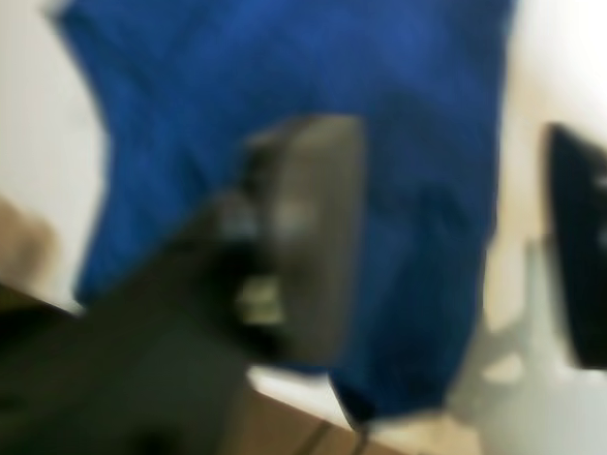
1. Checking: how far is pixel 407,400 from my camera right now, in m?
0.257 m.
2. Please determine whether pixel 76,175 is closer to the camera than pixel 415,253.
No.
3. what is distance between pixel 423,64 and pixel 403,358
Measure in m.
0.128 m.
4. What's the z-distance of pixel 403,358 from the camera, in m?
0.253 m.
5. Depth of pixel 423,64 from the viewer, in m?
0.223 m.
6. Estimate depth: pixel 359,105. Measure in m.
0.239 m.
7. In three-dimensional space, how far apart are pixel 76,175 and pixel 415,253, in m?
0.221 m.
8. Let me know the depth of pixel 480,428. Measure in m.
0.245 m.
